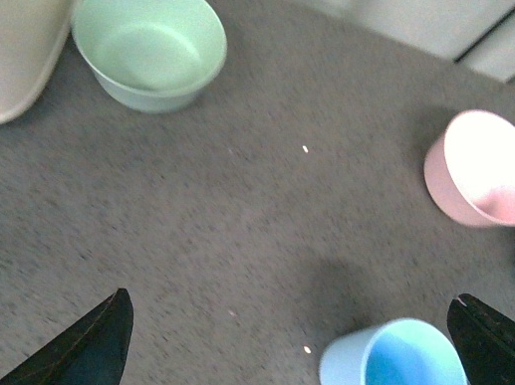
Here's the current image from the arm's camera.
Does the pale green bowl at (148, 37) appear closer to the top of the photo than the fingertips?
yes
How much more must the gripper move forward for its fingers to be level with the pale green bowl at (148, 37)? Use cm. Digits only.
32.4
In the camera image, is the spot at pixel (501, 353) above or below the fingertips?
below
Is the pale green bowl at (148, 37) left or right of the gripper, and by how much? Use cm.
left 10.3
